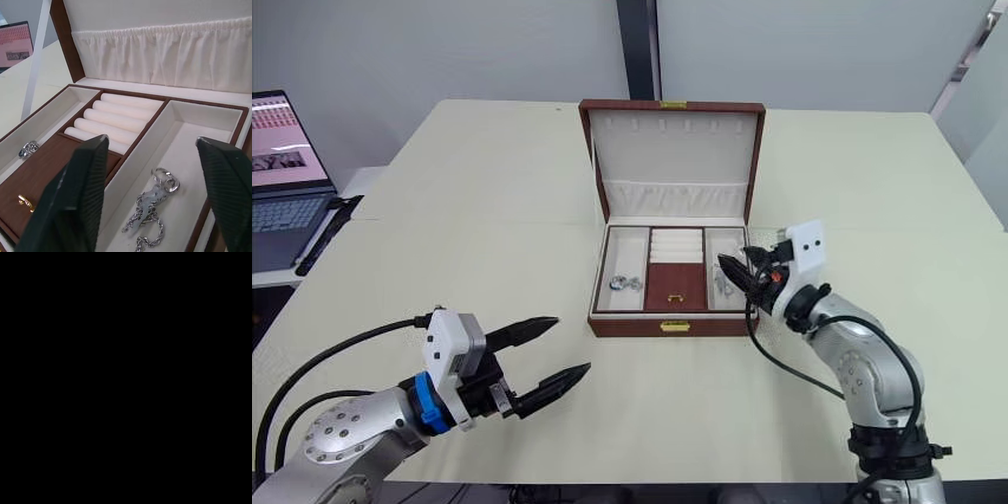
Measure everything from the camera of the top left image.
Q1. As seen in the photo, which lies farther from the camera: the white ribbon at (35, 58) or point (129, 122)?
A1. The white ribbon at (35, 58)

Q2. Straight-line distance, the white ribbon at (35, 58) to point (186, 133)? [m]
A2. About 0.180 m

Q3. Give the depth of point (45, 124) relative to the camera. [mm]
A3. About 249 mm

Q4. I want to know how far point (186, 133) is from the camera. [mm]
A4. About 175 mm

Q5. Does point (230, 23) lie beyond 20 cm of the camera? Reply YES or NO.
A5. NO

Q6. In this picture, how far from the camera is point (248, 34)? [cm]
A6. About 15.4 cm

